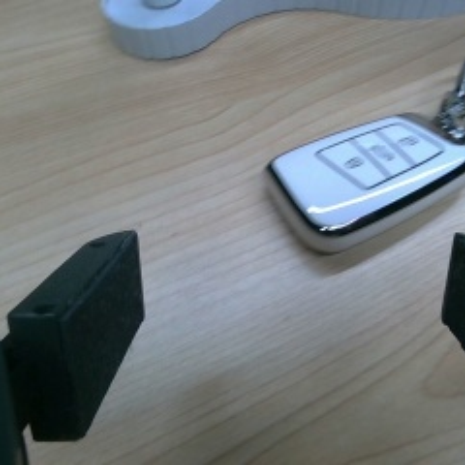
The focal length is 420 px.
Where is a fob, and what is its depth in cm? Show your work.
Pixel: (351, 183)
Opposite edges: (283, 215), (449, 141)
Apparent size = sqrt((449 - 283)**2 + (215 - 141)**2) = 182 px
Physical size ~ 6.3 cm
Distance = focal length * physical size / apparent size = 420 * 6.3 / 182 = 14.5 cm
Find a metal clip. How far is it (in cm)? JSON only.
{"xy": [458, 121], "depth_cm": 15.9}
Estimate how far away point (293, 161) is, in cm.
14.4
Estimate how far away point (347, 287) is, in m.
0.135
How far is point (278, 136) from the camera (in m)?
0.170
